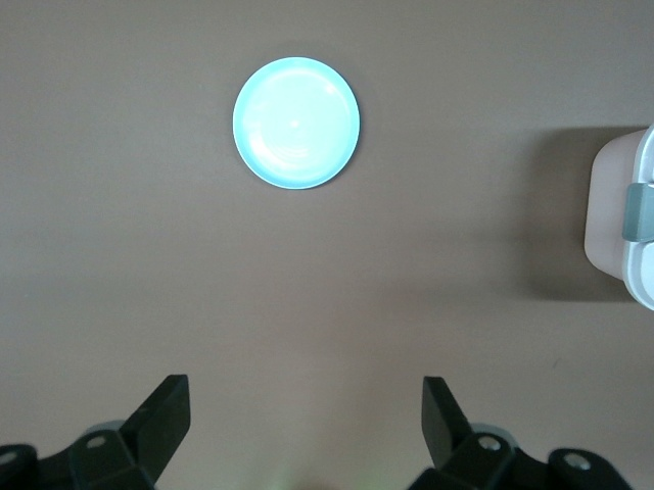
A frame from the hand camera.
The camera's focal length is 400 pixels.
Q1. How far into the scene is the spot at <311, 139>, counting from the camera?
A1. roughly 58.5 centimetres

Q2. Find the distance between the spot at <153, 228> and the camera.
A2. roughly 63.0 centimetres

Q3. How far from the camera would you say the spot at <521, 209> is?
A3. roughly 58.9 centimetres

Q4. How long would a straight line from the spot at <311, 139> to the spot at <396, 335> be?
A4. roughly 33.2 centimetres

